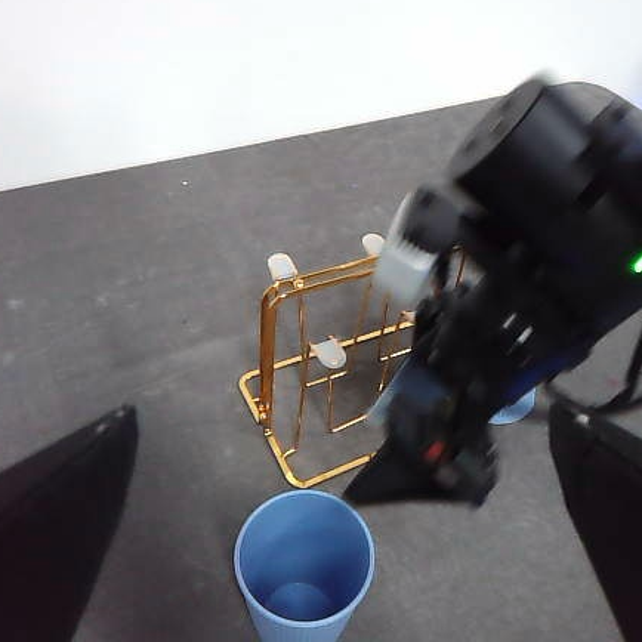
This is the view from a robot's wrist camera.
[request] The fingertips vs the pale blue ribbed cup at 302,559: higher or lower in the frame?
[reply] Higher.
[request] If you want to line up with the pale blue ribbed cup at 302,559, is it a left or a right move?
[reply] left
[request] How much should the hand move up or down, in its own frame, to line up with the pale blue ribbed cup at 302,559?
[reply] Down 27.2 centimeters.
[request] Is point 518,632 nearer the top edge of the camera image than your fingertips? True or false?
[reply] False.
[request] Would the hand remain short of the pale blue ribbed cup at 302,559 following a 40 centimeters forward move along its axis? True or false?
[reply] False.
